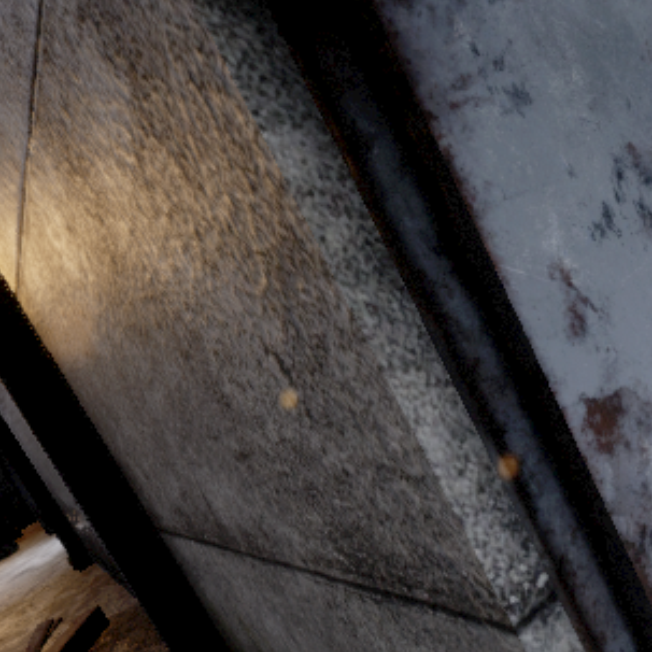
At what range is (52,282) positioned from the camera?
2629mm

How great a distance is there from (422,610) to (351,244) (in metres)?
0.71

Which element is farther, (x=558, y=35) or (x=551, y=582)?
(x=558, y=35)

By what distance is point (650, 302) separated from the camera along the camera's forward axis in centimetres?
115

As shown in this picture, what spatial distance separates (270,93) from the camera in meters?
1.00

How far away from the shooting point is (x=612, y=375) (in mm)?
1078

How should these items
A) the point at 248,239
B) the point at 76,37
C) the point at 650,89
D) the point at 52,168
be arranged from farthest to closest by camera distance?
the point at 52,168 → the point at 76,37 → the point at 650,89 → the point at 248,239

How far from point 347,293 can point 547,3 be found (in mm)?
597

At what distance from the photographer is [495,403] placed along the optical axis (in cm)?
102

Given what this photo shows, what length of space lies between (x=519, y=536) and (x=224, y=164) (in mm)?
732

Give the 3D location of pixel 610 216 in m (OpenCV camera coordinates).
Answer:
(0.47, -0.18, 1.14)

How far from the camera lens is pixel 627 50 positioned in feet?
4.04

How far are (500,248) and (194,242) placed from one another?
594mm

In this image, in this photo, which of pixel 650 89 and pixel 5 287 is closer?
pixel 650 89

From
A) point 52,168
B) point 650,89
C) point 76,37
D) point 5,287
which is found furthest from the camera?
point 5,287

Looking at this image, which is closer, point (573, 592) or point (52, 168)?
point (573, 592)

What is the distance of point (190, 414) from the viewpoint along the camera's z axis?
1.94 meters

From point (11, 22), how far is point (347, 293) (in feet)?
3.64

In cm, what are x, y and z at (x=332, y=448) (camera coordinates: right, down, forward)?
(1, 23, 125)

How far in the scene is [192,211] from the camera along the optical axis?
129cm

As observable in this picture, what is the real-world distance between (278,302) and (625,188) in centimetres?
61

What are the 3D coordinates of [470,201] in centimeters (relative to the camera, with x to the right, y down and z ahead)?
(21, -17, 102)

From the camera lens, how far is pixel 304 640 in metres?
2.11
